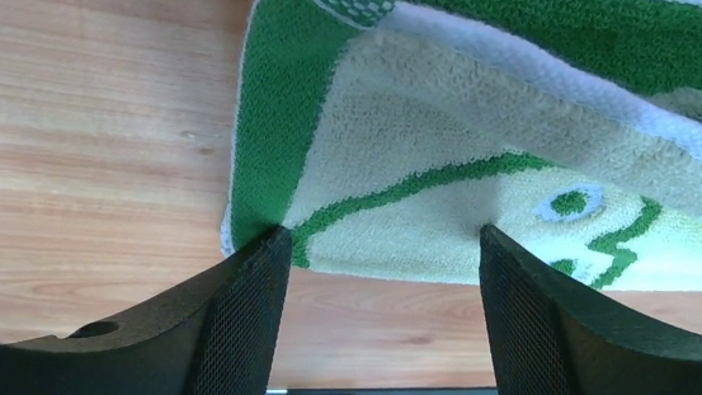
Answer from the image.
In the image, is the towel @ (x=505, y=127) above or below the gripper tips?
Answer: The towel @ (x=505, y=127) appears above the gripper tips in the image.
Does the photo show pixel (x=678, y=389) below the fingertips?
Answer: Yes.
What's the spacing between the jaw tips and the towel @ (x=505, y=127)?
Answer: It measures 6.4 cm.
